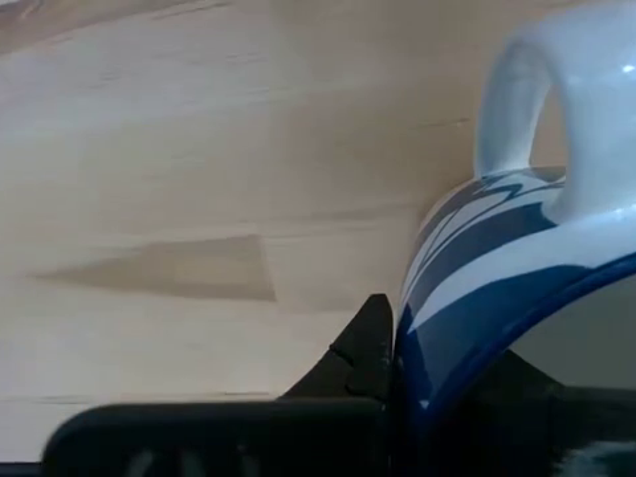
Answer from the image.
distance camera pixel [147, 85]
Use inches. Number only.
6.3

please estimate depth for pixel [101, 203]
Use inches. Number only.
7.3

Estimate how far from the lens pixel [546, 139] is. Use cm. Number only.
13.7

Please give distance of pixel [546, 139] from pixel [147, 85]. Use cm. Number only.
14.1

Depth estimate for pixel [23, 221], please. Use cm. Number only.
19.7

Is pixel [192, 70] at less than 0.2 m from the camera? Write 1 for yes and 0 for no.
1

